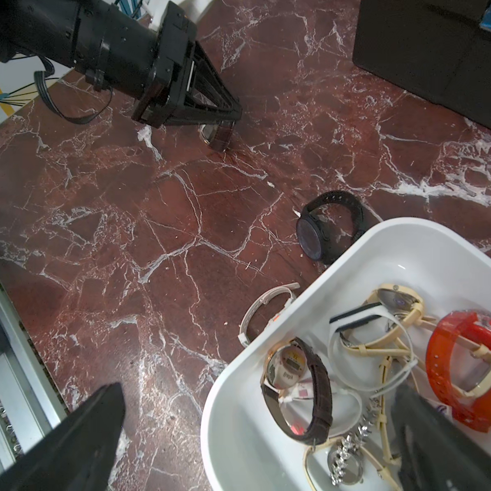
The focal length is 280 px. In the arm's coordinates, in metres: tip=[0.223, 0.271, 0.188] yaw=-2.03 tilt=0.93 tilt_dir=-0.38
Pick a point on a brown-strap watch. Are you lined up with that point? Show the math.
Brown-strap watch: pixel (216, 136)
Going straight down, the gripper lands at: (273, 393)
Offset right in the image ≈ -0.058 m
Offset up in the image ≈ 0.251 m
Image right, in the arm's axes = (cos(yaw), sin(yaw)) = (cos(-2.03), sin(-2.03)) = (-0.443, -0.896)
Image up, in the arm's axes = (-sin(yaw), cos(yaw)) = (0.896, -0.443)
Move = offset right × image right + offset up × image up = -0.058 × (-0.443, -0.896) + 0.251 × (0.896, -0.443) = (0.251, -0.059) m
Goal = tip + move = (0.223, 0.271) + (0.251, -0.059) = (0.474, 0.212) m
Distance to move = √(0.251² + (-0.059)²) = 0.258 m
Lined up (within 0.02 m)? 0.258 ≥ 0.02, so no
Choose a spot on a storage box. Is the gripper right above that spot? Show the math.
Storage box: pixel (432, 236)
Going straight down, the gripper lands at: (273, 393)
Offset right in the image ≈ 0.135 m
Offset up in the image ≈ 0.108 m
Image right, in the arm's axes = (cos(yaw), sin(yaw)) = (cos(-2.03), sin(-2.03)) = (-0.443, -0.896)
Image up, in the arm's axes = (-sin(yaw), cos(yaw)) = (0.896, -0.443)
Move = offset right × image right + offset up × image up = 0.135 × (-0.443, -0.896) + 0.108 × (0.896, -0.443) = (0.037, -0.169) m
Goal = tip + move = (0.223, 0.271) + (0.037, -0.169) = (0.260, 0.102) m
Distance to move = √(0.037² + (-0.169)²) = 0.173 m
Lined up (within 0.02 m)? 0.173 ≥ 0.02, so no
